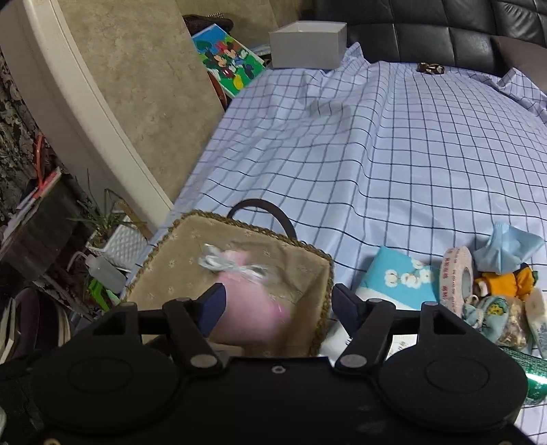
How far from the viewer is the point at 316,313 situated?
226 millimetres

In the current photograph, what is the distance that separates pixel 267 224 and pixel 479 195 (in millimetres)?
340

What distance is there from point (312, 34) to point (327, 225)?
562 mm

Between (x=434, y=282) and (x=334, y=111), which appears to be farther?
(x=334, y=111)

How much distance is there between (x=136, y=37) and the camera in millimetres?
398

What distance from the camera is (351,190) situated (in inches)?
13.99

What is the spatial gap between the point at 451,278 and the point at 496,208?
197 mm

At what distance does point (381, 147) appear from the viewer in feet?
1.428

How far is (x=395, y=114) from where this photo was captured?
1.627 feet

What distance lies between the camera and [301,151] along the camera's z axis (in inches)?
17.83

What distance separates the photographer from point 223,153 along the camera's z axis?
538 millimetres

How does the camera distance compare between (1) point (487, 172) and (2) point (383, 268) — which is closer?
(2) point (383, 268)

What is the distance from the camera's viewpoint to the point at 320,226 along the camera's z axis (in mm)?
348

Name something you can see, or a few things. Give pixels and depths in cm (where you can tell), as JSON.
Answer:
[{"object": "small orange plush toy", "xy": [506, 279]}, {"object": "crumpled blue cloth", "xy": [509, 246]}, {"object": "blue tissue pack", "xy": [397, 277], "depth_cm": 25.6}]

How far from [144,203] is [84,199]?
48.7 centimetres

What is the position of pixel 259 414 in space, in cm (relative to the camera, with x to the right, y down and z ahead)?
(-0.4, 3.8, 4.1)

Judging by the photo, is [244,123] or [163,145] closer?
[163,145]

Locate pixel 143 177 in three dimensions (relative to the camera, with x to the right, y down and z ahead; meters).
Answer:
(-0.299, -0.105, 0.496)
